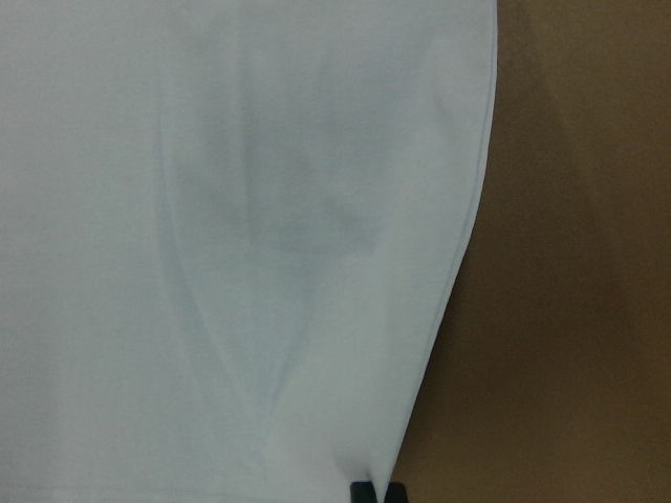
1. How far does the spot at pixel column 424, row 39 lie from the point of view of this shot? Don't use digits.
Twenty-six centimetres
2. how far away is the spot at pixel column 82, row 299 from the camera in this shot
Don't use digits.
Twenty-nine centimetres
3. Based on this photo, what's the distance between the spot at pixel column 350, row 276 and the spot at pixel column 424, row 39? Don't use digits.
Thirteen centimetres
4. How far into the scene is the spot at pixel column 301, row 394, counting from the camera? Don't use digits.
Twenty-five centimetres
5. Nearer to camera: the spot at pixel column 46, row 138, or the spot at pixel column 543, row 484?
The spot at pixel column 543, row 484
